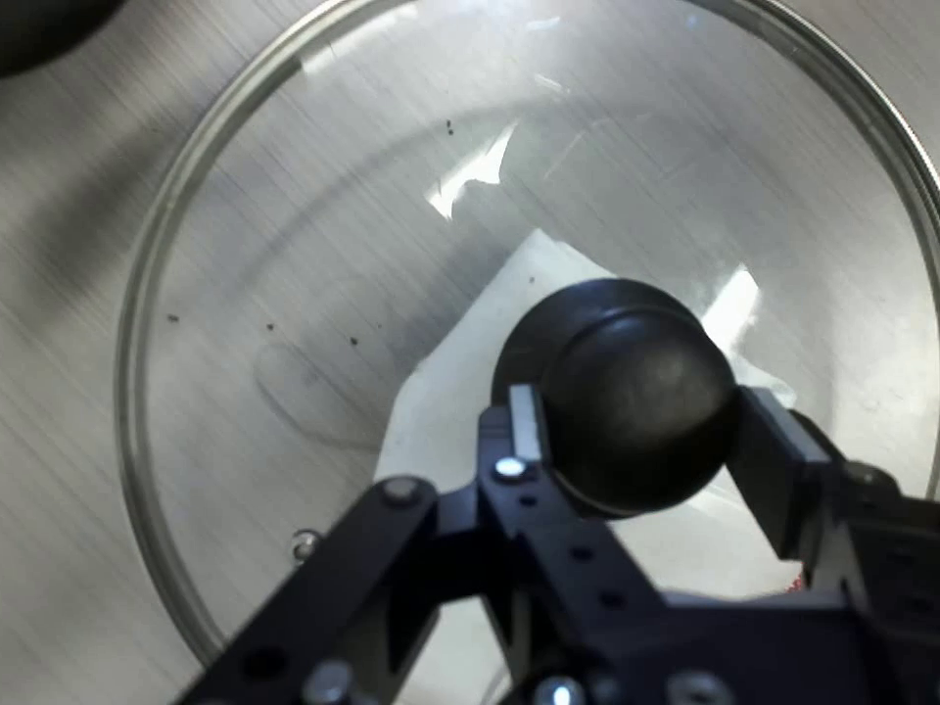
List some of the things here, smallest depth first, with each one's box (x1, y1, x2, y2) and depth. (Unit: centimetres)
- black round object: [492, 279, 738, 517], 15.5 cm
- white paper napkin: [376, 231, 798, 705], 26.0 cm

